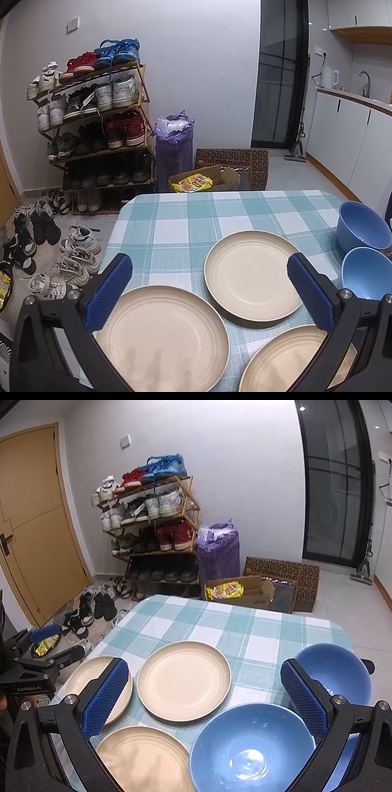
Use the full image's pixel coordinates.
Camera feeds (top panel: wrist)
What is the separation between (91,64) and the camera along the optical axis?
0.620m

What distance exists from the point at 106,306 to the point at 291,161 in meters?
2.092

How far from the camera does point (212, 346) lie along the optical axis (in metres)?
0.202

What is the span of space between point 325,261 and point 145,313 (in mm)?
373

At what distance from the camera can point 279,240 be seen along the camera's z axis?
348 mm

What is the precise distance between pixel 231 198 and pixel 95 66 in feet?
2.741

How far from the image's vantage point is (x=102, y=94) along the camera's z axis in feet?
2.248

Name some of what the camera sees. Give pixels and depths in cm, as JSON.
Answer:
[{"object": "counter", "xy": [181, 217], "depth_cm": 44.8}]

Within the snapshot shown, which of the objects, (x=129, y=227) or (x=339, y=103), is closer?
(x=129, y=227)

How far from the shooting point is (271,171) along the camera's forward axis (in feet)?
5.277

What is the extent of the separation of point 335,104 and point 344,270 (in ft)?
5.754

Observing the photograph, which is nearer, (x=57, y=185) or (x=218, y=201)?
(x=218, y=201)

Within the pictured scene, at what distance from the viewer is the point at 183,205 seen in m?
0.491

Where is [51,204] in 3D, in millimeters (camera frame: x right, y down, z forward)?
(-1074, 53, 1064)

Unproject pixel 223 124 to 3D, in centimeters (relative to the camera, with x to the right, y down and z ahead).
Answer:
(16.7, -45.2, 109.2)

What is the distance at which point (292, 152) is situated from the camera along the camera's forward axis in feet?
5.964

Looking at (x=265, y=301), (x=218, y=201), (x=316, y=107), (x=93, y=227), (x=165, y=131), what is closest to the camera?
(x=265, y=301)

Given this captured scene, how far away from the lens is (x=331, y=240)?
0.360 metres
